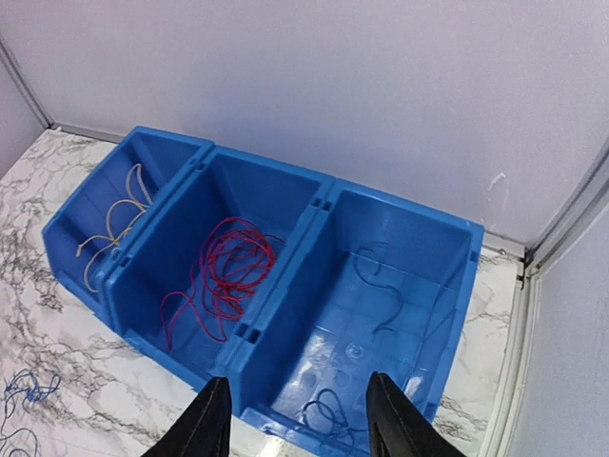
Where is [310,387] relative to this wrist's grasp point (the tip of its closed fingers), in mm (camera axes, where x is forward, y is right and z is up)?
(216, 13, -112)

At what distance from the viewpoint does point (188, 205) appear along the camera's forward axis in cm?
34.8

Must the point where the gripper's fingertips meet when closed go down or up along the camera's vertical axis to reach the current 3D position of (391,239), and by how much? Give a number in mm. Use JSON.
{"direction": "up", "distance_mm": 38}

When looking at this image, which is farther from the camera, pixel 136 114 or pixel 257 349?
pixel 136 114

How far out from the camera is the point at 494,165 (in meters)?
0.318

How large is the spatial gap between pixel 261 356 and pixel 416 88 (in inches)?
11.32

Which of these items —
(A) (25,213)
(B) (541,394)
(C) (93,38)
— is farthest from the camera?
(A) (25,213)

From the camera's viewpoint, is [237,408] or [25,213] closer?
[237,408]

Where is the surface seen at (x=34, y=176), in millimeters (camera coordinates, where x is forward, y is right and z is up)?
(593, -613, 116)

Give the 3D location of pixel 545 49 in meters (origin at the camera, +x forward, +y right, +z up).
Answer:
(0.196, 0.213, 0.152)

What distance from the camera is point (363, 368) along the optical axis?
1.029 feet

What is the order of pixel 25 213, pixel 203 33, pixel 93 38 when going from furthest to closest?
pixel 25 213 → pixel 93 38 → pixel 203 33

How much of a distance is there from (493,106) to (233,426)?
1.359 feet

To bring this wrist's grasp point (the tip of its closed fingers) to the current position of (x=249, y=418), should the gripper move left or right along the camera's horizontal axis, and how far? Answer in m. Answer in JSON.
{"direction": "left", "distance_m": 0.042}

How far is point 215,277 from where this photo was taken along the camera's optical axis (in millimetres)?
384

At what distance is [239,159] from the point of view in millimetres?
356

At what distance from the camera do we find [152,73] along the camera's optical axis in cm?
43.3

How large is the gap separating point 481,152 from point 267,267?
281 mm

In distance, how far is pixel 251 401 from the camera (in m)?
0.261

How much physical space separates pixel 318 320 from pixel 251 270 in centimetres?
10.2

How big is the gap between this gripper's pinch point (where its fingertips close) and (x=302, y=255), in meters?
0.183

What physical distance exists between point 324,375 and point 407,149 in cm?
26.7

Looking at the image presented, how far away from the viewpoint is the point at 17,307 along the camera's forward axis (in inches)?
15.58

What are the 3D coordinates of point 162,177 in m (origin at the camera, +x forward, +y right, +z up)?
(0.478, -0.209, 0.076)

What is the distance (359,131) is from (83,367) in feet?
1.508

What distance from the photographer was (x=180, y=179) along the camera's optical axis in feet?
1.112
